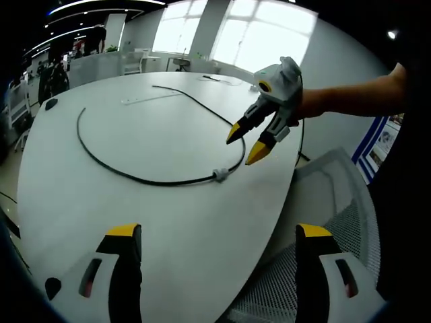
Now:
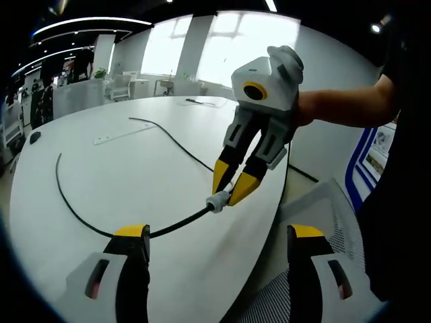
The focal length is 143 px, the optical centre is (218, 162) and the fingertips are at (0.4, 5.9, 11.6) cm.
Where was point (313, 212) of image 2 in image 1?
[326, 172]
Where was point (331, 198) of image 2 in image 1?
[342, 162]
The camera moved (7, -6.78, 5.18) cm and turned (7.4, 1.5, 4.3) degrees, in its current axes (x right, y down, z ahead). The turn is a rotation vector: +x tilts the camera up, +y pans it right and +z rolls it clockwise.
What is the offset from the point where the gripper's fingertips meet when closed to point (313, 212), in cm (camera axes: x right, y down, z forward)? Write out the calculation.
Match in image 1: (326, 172)
Lens distortion: too large to triangulate
Estimated depth ≈ 25.4 cm
Right of the camera ≈ 21.4 cm
Down from the camera ≈ 11.1 cm
From the fingertips = (right, down, depth) - fingertips = (21.4, 11.1, 25.4) - (0.4, 5.9, 11.6) = (21.0, 5.2, 13.8) cm
If I closed now, would that point be between the fingertips? no
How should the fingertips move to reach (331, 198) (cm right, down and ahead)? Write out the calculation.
Match in image 1: (342, 162)
Lens distortion: too large to triangulate
Estimated depth ≈ 22.4 cm
Right of the camera ≈ 24.0 cm
Down from the camera ≈ 7.5 cm
From the fingertips = (right, down, depth) - fingertips = (24.0, 7.5, 22.4) - (0.4, 5.9, 11.6) = (23.6, 1.6, 10.8) cm
If I closed now, would that point be between the fingertips? no
